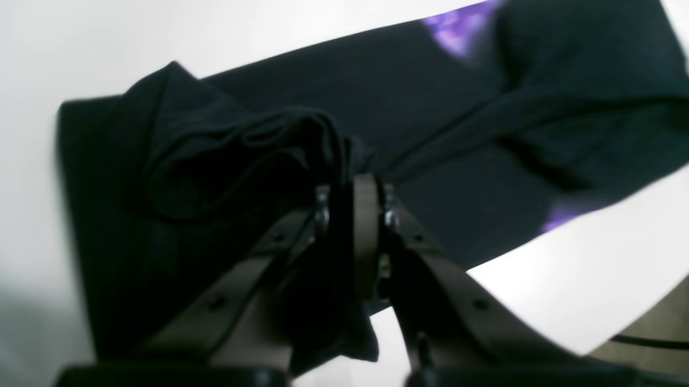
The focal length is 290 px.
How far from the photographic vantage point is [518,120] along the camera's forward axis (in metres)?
0.195

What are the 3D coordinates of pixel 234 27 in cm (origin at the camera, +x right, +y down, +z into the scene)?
(-7.7, -11.2, 19.3)

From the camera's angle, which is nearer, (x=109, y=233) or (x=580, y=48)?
(x=109, y=233)

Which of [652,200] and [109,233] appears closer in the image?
[109,233]

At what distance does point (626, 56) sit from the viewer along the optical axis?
0.742 feet

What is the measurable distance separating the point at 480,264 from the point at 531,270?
1.39 inches

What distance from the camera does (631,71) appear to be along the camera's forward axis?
0.224m

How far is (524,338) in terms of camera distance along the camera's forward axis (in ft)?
0.173

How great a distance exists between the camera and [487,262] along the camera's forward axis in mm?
188

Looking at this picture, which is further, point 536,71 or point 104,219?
point 536,71

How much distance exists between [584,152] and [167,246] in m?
0.265

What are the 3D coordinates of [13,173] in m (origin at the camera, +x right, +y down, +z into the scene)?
(-0.195, -0.014, 0.165)

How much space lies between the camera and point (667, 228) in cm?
20.7

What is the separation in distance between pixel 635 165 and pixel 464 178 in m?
0.134

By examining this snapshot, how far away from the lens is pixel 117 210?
0.146 metres

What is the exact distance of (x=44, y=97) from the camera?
174 mm

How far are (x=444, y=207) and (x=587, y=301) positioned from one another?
11.3cm

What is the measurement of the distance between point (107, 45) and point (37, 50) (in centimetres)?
4.3

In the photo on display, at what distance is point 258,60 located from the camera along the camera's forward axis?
0.623 feet

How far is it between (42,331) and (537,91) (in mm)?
326

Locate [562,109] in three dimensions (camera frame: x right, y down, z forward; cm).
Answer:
(14.8, -6.0, 20.2)
